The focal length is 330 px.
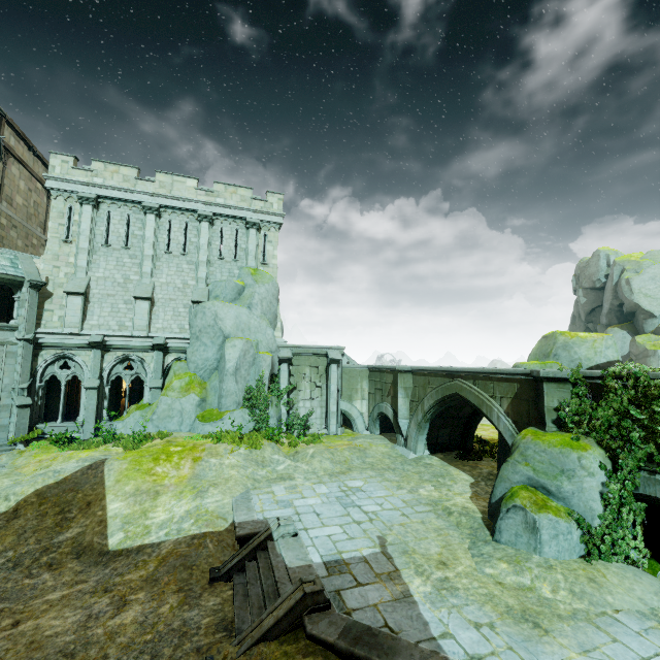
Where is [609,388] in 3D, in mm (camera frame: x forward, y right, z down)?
(9211, 7815, 1626)

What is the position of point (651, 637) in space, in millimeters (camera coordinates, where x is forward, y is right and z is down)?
(6301, 6133, 5877)

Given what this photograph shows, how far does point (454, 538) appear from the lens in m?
9.74

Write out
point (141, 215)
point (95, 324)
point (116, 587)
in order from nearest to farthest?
point (116, 587)
point (95, 324)
point (141, 215)

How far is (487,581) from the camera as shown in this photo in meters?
7.86

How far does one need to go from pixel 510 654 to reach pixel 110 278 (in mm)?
23357

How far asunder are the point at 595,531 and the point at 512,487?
6.59 ft

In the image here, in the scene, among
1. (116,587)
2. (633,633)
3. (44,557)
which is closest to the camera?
(633,633)

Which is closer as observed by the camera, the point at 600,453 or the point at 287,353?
the point at 600,453

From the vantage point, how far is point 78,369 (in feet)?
62.5

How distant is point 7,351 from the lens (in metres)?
17.3

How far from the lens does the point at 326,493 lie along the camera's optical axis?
13.0 m

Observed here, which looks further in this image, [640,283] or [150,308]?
[640,283]

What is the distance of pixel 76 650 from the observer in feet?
22.2

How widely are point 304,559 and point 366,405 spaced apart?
1609cm

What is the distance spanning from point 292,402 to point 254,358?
448 centimetres

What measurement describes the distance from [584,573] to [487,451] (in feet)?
38.1

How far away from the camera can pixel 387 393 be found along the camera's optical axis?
2172cm

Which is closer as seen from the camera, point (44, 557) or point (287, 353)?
point (44, 557)

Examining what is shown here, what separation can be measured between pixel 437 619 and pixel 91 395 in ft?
64.3

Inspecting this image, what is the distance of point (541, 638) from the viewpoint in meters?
6.21

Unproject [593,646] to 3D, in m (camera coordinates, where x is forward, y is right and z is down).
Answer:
(6.09, 4.86, 5.83)

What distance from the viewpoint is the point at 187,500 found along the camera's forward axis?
12000mm
